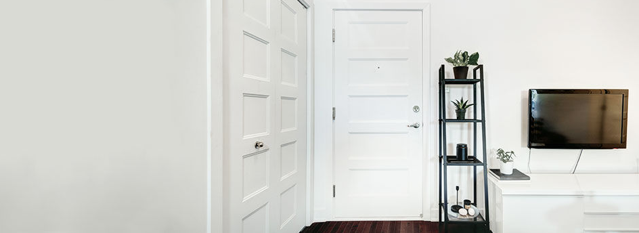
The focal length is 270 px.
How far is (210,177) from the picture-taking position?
3.75ft

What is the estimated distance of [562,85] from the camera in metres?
2.31

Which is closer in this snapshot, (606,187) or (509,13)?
(606,187)

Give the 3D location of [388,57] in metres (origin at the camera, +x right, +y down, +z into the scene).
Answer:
(0.59, -0.51, 2.37)

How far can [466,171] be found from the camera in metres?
2.37

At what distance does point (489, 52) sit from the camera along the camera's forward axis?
2.33 meters

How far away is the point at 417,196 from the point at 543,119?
118 centimetres

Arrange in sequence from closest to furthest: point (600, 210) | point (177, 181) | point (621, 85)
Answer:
point (177, 181) < point (600, 210) < point (621, 85)

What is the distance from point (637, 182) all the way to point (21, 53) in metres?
3.33

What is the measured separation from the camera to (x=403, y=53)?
7.74 feet

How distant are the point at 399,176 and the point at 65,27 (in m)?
2.32

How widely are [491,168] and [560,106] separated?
70 cm

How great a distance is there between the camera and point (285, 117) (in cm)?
189

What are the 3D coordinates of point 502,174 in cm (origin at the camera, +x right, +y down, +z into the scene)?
(142, 45, 213)

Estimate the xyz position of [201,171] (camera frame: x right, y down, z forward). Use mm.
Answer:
(-476, 223, 1109)

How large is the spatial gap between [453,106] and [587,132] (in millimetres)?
1029

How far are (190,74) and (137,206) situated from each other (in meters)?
0.48

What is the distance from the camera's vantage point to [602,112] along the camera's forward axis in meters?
2.17

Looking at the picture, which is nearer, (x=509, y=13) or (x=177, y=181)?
(x=177, y=181)

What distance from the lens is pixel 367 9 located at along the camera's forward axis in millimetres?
2383

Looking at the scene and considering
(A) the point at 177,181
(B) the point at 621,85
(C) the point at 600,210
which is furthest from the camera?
(B) the point at 621,85

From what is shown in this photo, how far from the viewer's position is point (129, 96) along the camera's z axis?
795mm

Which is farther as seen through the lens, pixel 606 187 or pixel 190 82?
pixel 606 187
